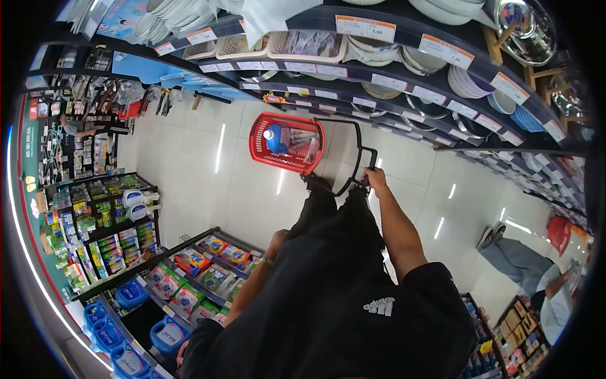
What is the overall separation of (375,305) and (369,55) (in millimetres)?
456

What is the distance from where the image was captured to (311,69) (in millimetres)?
468

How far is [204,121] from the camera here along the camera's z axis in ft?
5.682

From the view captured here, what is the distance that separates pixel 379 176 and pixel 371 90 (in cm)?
29.9

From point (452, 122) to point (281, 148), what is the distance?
1.063 metres

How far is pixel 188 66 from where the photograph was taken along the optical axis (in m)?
0.564

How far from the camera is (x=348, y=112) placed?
100.0 cm

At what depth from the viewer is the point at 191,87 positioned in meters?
1.030

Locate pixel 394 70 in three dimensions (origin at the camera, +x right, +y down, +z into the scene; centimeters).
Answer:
(22.1, -28.0, 38.2)

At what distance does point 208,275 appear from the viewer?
48.52 inches

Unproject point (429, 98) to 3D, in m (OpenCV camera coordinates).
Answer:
(0.334, -0.229, 0.403)

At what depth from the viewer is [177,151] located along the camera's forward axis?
6.516 feet

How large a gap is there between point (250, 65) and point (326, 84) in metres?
0.303

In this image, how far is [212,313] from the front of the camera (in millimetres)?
911

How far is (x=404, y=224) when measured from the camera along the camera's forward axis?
0.437m

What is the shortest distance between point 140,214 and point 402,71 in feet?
9.356

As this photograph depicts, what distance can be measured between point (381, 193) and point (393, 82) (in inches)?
13.06

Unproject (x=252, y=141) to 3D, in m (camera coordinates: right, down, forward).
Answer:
(-0.335, -0.271, 1.191)
